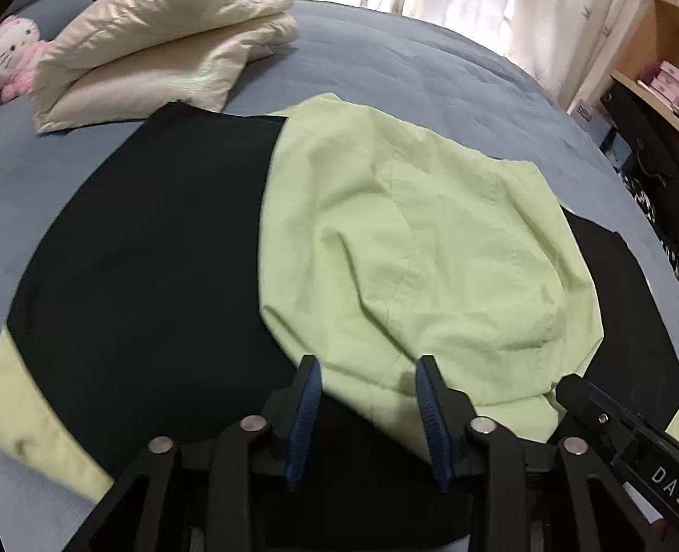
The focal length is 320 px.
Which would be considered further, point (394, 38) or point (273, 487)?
point (394, 38)

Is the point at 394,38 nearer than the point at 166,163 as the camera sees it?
No

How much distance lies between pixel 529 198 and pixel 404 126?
12.9 centimetres

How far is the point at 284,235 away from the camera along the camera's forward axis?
155 mm

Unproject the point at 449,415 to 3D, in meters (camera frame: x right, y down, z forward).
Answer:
(0.031, 0.040, 0.080)

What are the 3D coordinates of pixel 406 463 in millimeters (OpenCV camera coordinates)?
(28, 82, 119)

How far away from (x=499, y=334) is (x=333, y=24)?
71.4 centimetres

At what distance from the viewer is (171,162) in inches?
7.53

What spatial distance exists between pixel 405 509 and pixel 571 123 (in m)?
0.903

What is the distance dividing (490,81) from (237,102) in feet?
1.864

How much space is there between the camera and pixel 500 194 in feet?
0.779

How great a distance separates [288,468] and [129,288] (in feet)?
0.409

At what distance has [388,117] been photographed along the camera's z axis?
237mm

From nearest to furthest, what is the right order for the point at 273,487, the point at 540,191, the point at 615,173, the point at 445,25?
the point at 273,487, the point at 540,191, the point at 615,173, the point at 445,25

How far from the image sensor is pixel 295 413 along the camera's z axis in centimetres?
8.3

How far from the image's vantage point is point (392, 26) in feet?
2.177

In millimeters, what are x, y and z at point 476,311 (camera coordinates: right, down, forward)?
(72, 18, 154)

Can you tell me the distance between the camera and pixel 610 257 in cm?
25.4

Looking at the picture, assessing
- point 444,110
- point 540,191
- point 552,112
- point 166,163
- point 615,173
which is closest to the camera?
point 166,163

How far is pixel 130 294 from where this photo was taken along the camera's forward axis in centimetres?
13.5

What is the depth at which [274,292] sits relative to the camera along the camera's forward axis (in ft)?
0.452

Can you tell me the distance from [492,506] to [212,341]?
12.5 cm

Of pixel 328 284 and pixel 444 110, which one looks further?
pixel 444 110
